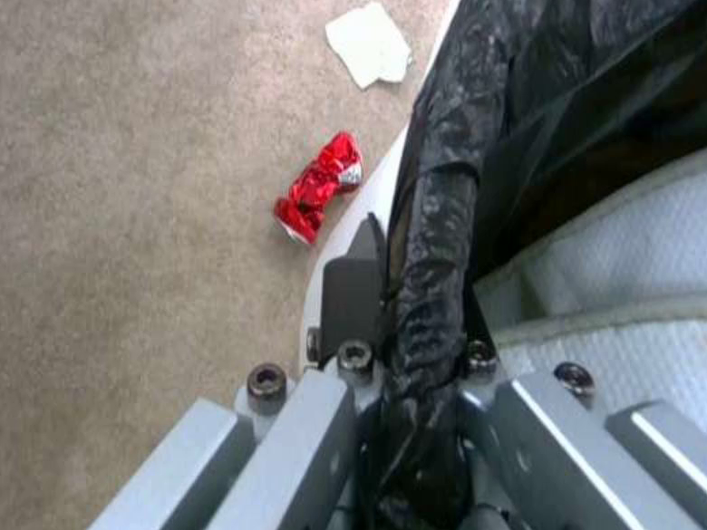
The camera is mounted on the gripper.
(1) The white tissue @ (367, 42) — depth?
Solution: 643 millimeters.
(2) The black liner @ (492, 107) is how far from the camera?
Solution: 111 millimeters.
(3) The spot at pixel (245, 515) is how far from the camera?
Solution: 64 millimeters.
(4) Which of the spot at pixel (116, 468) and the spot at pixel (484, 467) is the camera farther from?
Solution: The spot at pixel (116, 468).
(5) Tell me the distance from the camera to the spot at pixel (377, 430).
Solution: 97 millimeters.
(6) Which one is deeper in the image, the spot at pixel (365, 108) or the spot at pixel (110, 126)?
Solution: The spot at pixel (365, 108).
